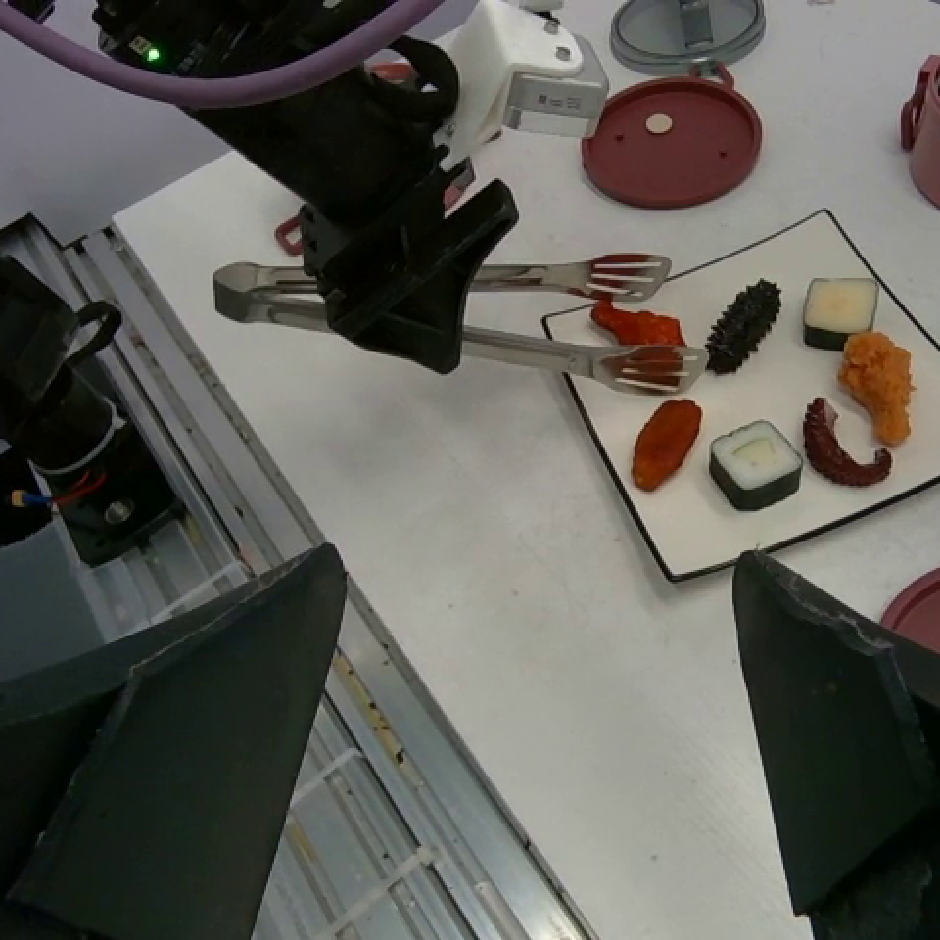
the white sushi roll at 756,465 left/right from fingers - 10.8cm right
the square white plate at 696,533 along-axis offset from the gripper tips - 16.5cm
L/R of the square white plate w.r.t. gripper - right
